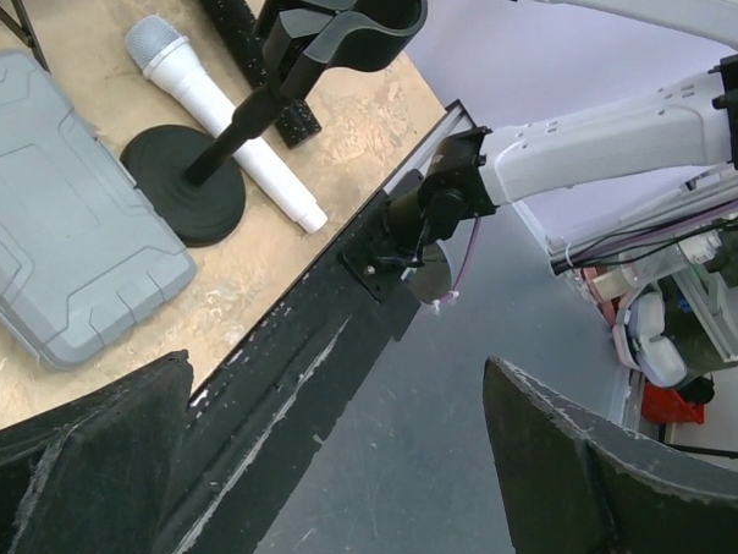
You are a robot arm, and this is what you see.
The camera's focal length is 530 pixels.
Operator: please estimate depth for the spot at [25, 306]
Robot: Around 30.3 cm
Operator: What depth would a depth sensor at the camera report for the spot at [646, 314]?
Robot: Around 90.4 cm
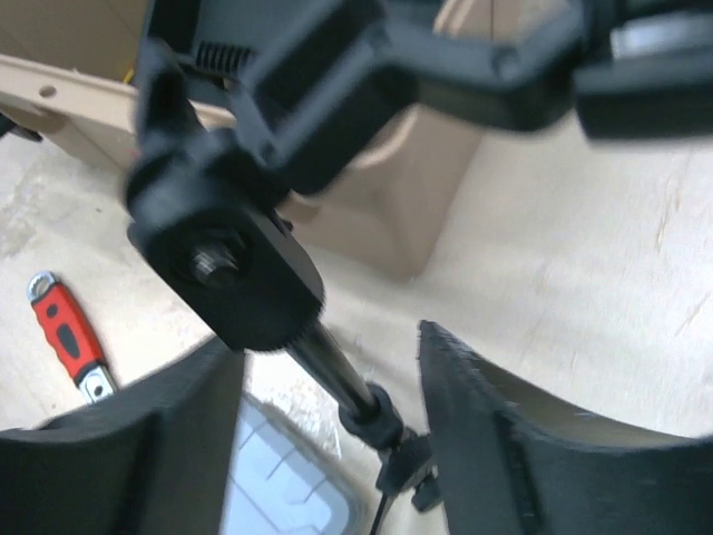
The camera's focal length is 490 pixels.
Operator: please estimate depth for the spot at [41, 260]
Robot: Around 47.0 cm
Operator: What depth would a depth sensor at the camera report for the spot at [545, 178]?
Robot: Around 36.6 cm
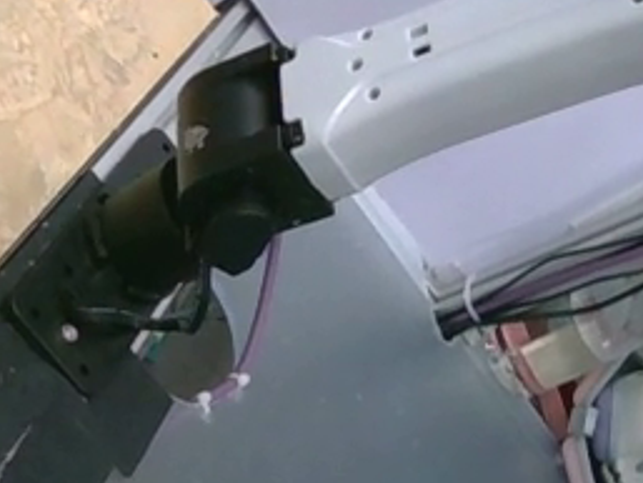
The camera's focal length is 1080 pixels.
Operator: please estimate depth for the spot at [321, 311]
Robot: Around 75.9 cm
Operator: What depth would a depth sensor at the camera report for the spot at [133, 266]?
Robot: Around 57.4 cm
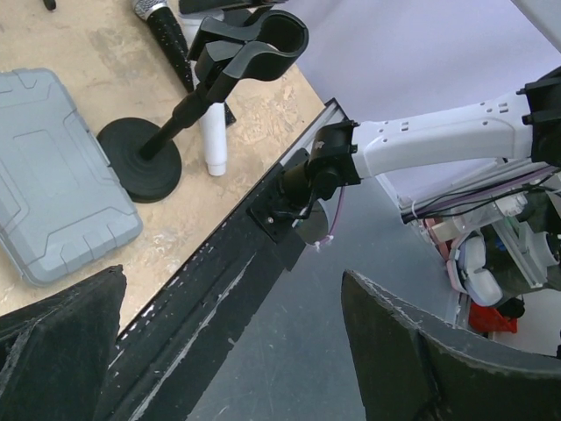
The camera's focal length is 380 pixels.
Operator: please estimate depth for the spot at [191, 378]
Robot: Around 40.3 cm
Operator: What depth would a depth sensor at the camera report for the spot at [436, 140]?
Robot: Around 43.6 cm
